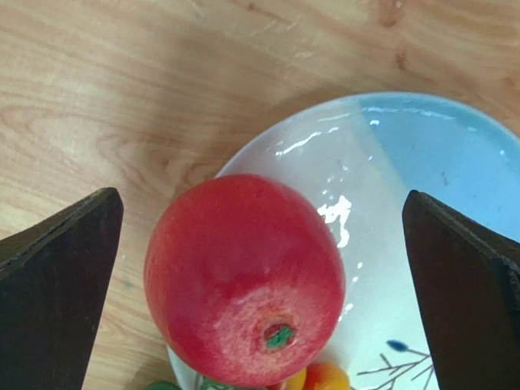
**Question:** Before I pick it up, is the red apple wider than 4.7 centimeters? Return a boolean.
**Answer:** True

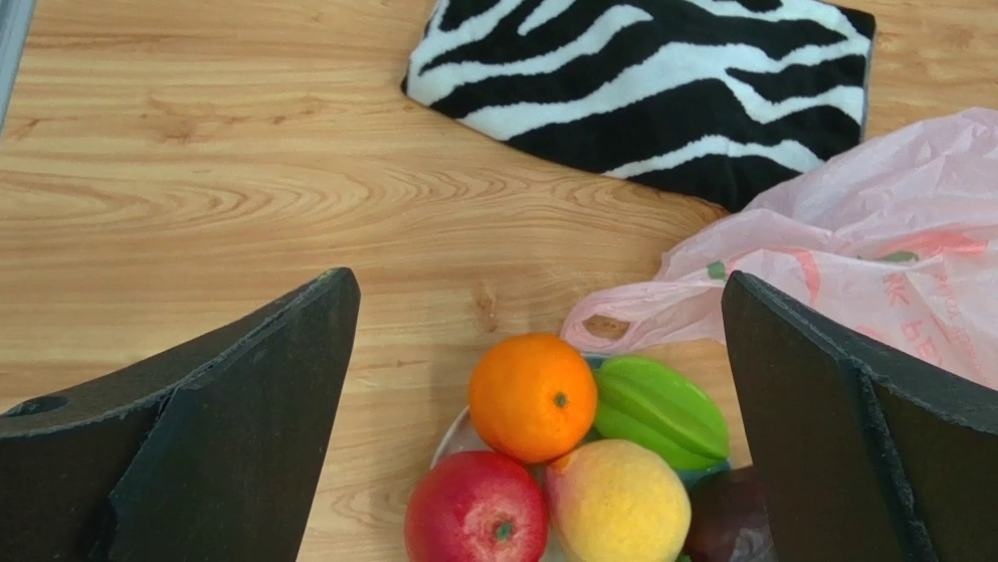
**Question:** Before I pick it up, is the orange wider than 11 centimeters? Return a boolean.
**Answer:** False

